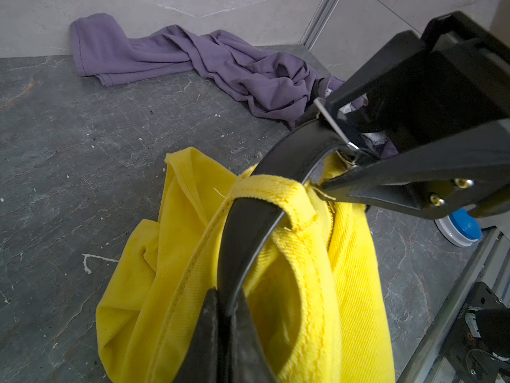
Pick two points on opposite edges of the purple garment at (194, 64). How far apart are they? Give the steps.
Real size ≈ 47.6 cm
Edges: (70, 37), (311, 91)
Size in pixels = sqrt((311 - 70)^2 + (91 - 37)^2) = 247 px
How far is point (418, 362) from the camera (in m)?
0.316
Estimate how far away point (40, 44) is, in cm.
39.2
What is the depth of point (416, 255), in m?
0.416
